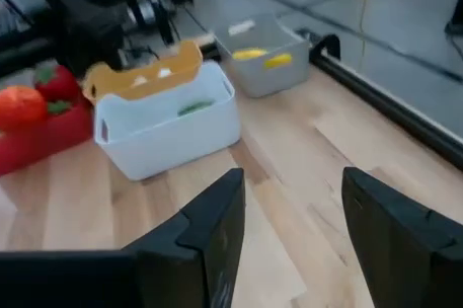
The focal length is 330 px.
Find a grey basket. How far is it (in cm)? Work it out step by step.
Location: (258, 71)
Endpoints: (230, 64), (307, 41)
Span in pixels = √((307 - 230)² + (64 - 41)²) = 80 px
Physical span ≈ 13.7 cm
Distance from the camera = focal length × physical span / span in pixels = 330 × 13.7 / 80 = 56.5 cm
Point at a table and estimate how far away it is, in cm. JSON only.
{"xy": [291, 181], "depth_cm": 41.9}
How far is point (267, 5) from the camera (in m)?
3.597
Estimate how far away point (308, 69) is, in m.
0.590
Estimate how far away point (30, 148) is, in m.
0.528
